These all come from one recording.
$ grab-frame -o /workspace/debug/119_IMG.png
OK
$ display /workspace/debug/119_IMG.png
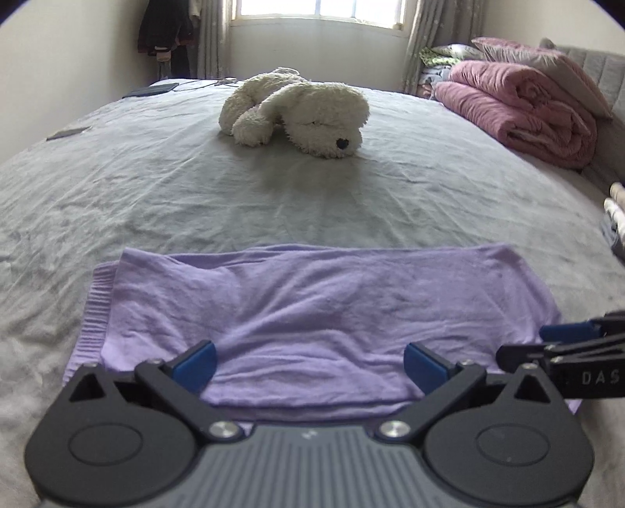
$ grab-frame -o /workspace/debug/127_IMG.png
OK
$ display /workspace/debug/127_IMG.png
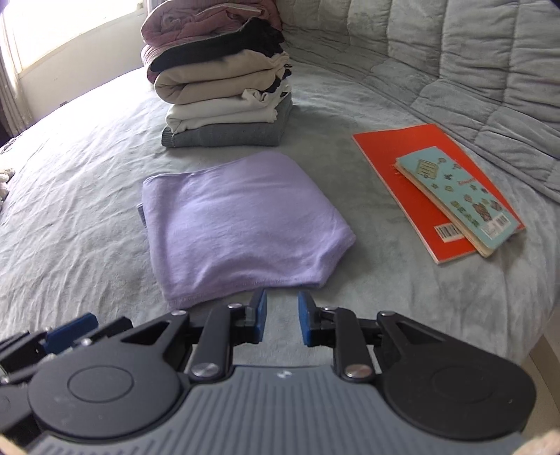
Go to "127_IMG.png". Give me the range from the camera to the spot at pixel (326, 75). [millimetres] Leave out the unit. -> 523
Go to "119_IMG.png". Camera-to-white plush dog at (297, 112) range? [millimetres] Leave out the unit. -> 364
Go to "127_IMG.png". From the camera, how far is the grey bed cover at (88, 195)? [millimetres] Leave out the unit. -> 334
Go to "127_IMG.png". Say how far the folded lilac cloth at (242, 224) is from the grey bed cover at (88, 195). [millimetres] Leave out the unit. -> 299
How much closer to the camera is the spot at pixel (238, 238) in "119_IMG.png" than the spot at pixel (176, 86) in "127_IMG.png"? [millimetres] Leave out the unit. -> 99
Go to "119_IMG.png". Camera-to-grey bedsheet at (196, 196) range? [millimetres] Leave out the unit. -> 285
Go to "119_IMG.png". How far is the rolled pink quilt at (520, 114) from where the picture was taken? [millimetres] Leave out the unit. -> 643
